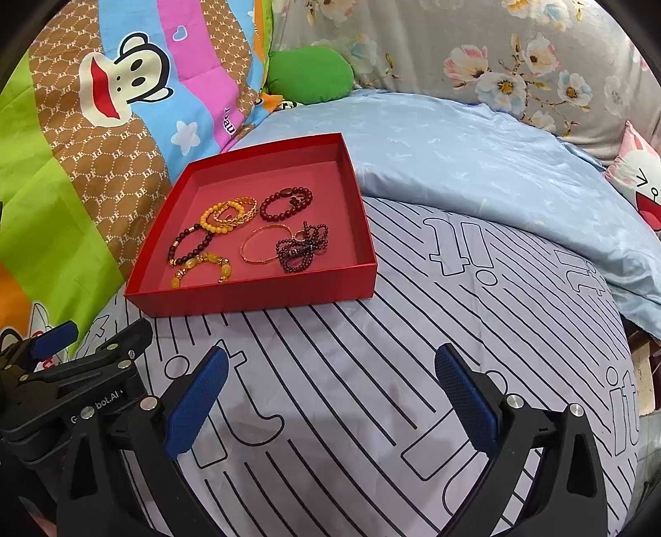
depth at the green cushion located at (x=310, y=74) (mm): 696
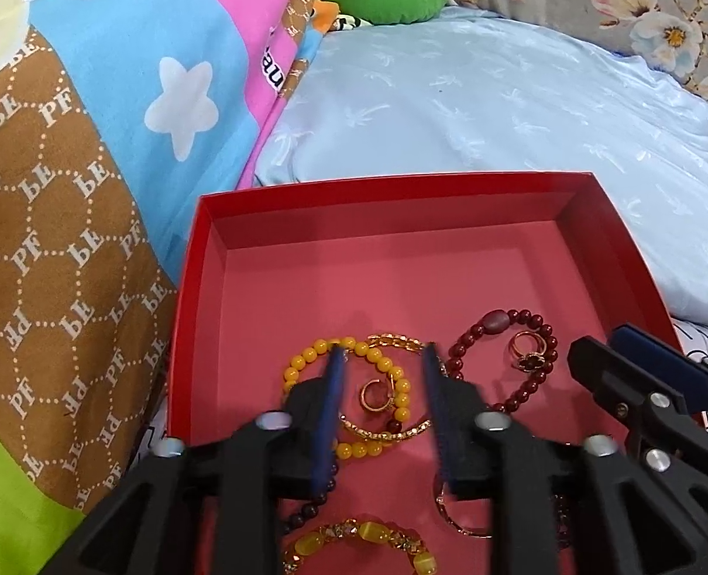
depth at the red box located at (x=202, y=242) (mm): 177
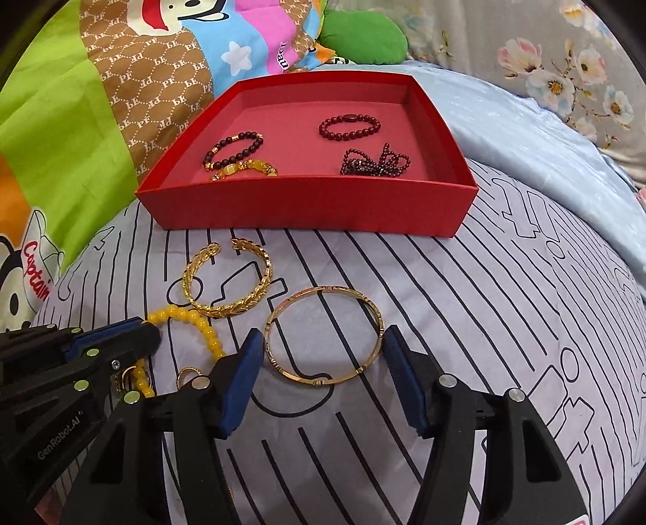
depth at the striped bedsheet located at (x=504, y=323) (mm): 124
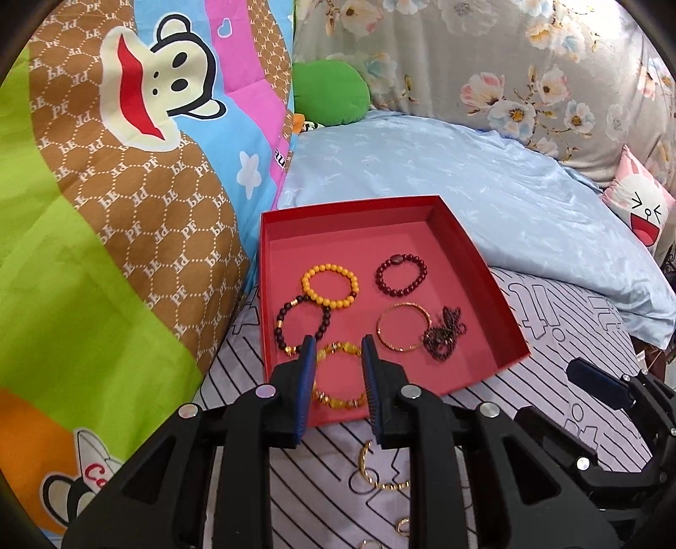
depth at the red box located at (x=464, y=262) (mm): 295
